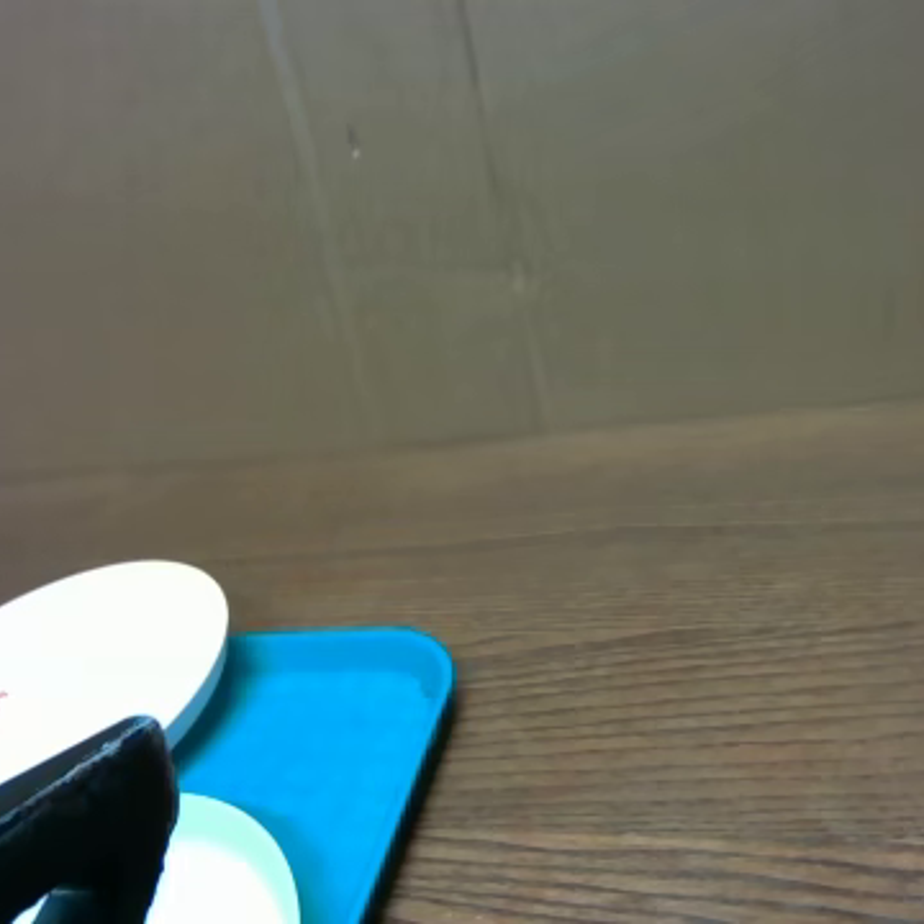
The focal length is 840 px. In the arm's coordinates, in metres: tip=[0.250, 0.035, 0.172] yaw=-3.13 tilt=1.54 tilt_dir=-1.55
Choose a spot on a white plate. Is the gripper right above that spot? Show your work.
White plate: at (93, 653)
Going straight down, the gripper lands: below the image
Offset right in the image: about -0.295 m
Offset up in the image: about 0.282 m
Image right, in the arm's axes = (cos(yaw), sin(yaw)) = (cos(-3.13), sin(-3.13)) = (-1.000, -0.012)
Image up, in the arm's axes = (-sin(yaw), cos(yaw)) = (0.012, -1.000)
Move = offset right * image right + offset up * image up = -0.295 * (-1.000, -0.012) + 0.282 * (0.012, -1.000) = (0.298, -0.278) m
Target = tip + move = (0.250, 0.035) + (0.298, -0.278) = (0.548, -0.243) m
Distance to move = sqrt(0.298^2 + (-0.278)^2) = 0.408 m
Lined up (within 0.02 m)? 0.408 >= 0.02, so no
